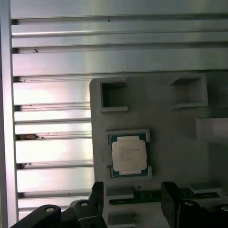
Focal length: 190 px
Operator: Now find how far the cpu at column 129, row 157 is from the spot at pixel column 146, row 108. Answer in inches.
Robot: 2.7 inches.
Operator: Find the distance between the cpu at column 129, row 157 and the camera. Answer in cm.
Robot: 23.6 centimetres.
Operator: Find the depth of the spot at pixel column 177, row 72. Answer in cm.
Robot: 25.9 centimetres.
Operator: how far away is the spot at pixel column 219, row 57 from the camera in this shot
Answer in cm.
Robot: 25.8 centimetres.
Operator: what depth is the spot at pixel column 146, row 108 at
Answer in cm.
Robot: 25.2 centimetres.
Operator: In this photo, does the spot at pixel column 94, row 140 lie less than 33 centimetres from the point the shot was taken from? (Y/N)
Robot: Y.
